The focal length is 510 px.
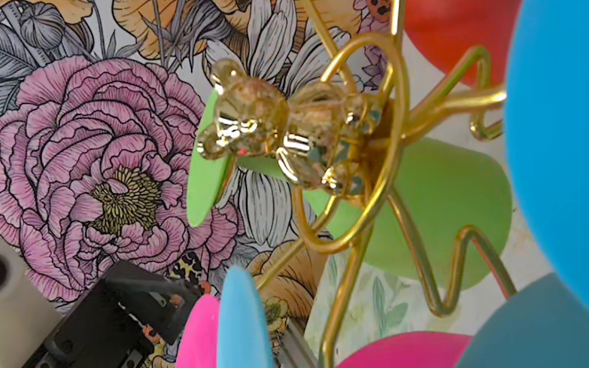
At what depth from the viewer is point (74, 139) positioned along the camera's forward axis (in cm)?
64.8

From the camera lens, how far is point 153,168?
0.693 m

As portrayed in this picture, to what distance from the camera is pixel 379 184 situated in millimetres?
148

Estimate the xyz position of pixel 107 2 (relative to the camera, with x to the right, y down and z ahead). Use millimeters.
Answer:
(-233, -209, 625)

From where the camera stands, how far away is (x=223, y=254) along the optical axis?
2.485 ft

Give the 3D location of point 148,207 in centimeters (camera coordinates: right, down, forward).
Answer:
(-20.6, 3.3, 70.3)

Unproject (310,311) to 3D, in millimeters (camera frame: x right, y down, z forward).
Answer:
(24, 198, 825)

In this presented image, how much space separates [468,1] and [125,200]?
0.560 m

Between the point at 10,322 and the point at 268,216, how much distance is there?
0.484 meters

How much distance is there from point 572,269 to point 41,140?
67.5cm

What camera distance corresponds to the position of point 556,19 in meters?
0.073

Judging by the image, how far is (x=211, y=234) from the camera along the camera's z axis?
2.440 feet

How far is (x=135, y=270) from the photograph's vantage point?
33.7 centimetres

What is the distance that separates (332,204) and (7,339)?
9.69 inches

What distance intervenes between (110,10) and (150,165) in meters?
0.192

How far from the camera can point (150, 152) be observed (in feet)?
2.253

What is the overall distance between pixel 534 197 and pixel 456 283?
116 mm

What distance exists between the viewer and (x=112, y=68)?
0.644 m
